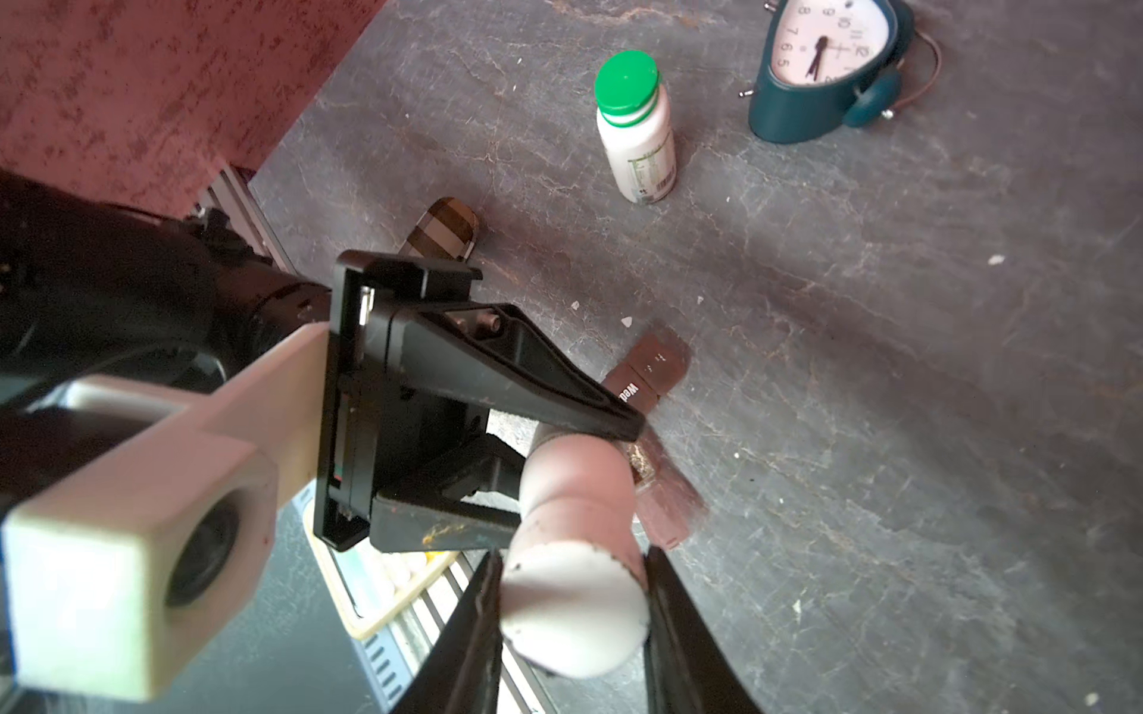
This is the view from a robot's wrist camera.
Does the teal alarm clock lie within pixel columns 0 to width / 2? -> no
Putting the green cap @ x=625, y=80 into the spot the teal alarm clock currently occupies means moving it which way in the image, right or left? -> right
